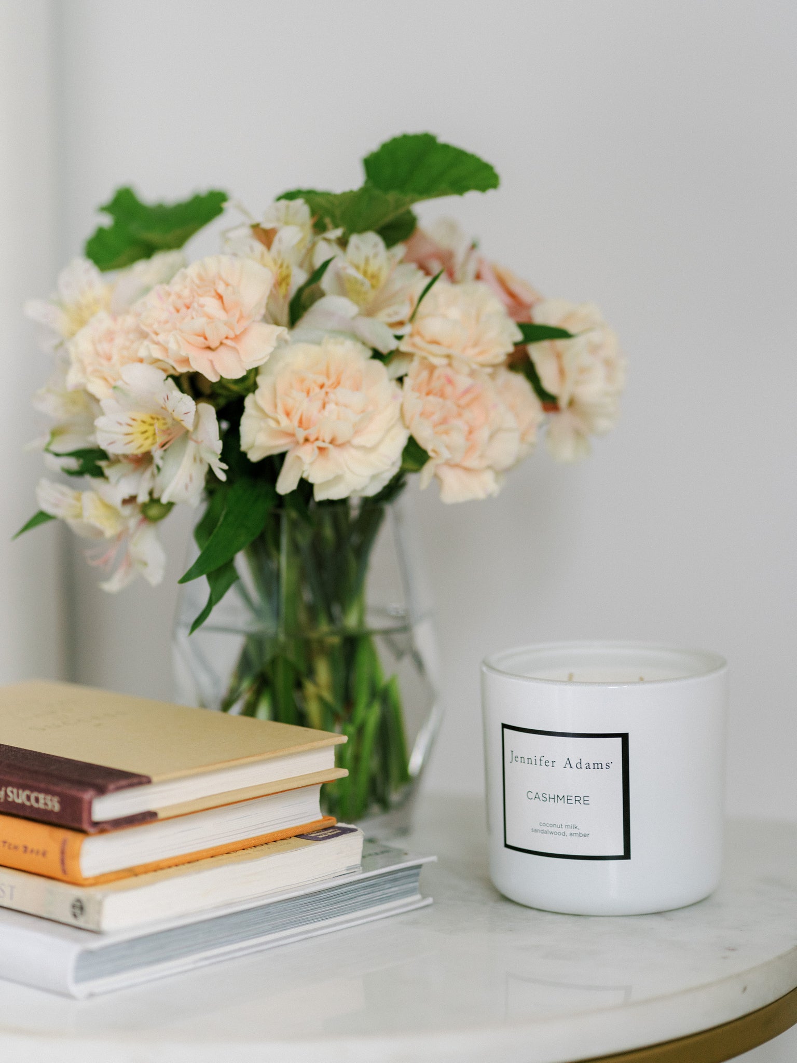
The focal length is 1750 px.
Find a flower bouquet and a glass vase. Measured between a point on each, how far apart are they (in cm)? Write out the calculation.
Flower bouquet: pixel (303, 420), depth ≈ 75.1 cm
Glass vase: pixel (326, 646), depth ≈ 83.6 cm
Gap in the image plane ≈ 10.3 cm
Depth gap = 83.6 - 75.1 = 8.5 cm
Straight-line distance = sqrt(gap in the image plane^2 + depth gap^2) = sqrt(10.3^2 + 8.5^2) = 13.4 cm
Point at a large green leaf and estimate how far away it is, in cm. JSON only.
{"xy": [397, 186], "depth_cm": 82.8}
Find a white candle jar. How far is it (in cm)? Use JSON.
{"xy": [605, 776], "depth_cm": 71.4}
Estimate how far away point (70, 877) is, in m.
0.670
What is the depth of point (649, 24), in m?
0.918
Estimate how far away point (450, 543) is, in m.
0.988
